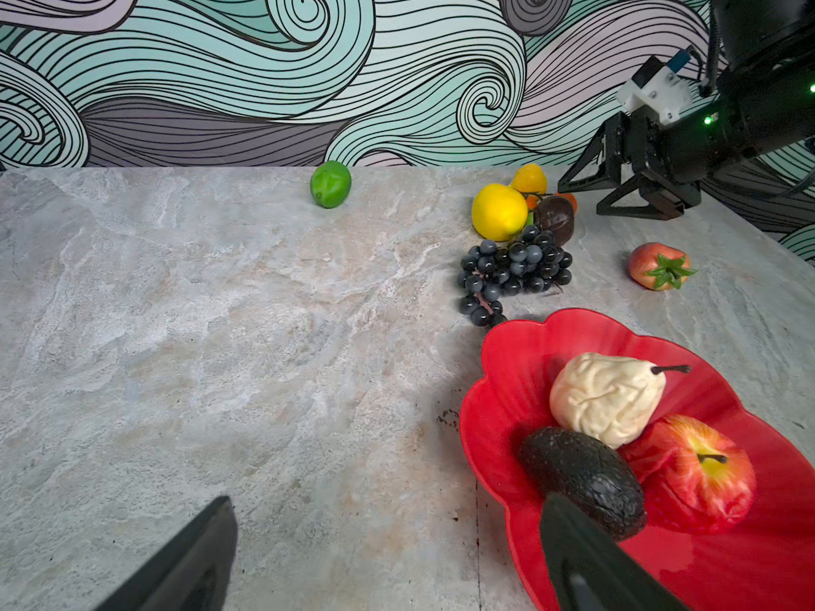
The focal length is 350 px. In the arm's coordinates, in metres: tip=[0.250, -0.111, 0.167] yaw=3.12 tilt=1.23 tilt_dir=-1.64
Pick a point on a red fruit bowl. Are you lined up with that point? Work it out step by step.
Red fruit bowl: at (494, 366)
Where the gripper would land, going straight down: (357, 590)
Gap right in the image ≈ 0.105 m
Gap up in the image ≈ 0.137 m
Image right, in the arm's axes = (cos(yaw), sin(yaw)) = (cos(3.12), sin(3.12)) = (-1.000, 0.022)
Image up, in the arm's axes = (-sin(yaw), cos(yaw)) = (-0.022, -1.000)
Move = gap right * image right + gap up * image up = 0.105 * (-1.000, 0.022) + 0.137 * (-0.022, -1.000) = (-0.108, -0.135) m
New position = tip + move = (0.250, -0.111) + (-0.108, -0.135) = (0.142, -0.246) m
Distance to move = sqrt((-0.108)^2 + (-0.135)^2) = 0.173 m
Lined up (within 0.02 m)? 0.173 >= 0.02, so no
